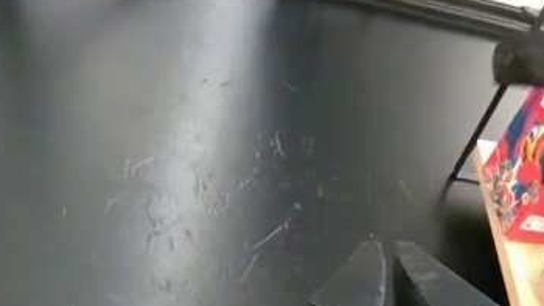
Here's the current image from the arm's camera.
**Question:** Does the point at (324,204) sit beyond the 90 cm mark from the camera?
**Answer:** No

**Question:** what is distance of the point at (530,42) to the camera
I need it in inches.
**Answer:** 6.9 in from the camera.

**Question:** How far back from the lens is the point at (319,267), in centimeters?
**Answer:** Roughly 35.5 cm.

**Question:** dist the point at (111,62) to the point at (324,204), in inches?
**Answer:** About 9.2 in, straight-line.

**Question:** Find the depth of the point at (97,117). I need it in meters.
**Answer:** Approximately 0.430 m.

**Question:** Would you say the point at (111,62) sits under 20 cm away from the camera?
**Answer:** No

